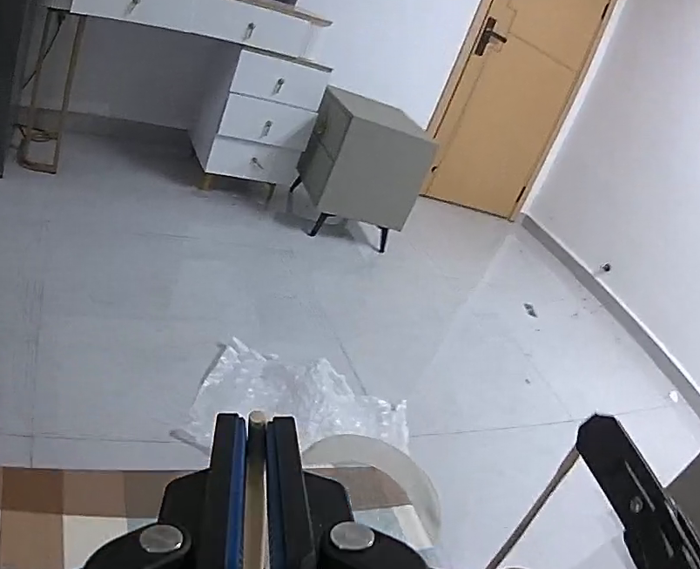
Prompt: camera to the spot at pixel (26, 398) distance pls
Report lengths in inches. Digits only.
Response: 34.7

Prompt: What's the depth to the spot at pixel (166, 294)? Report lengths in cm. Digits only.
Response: 133.9

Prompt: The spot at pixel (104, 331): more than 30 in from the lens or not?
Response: yes

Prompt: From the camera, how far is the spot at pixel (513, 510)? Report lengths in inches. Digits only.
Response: 46.9

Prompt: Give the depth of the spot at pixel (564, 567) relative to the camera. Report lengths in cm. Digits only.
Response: 109.9

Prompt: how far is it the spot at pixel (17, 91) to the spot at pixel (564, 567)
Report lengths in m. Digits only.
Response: 2.100

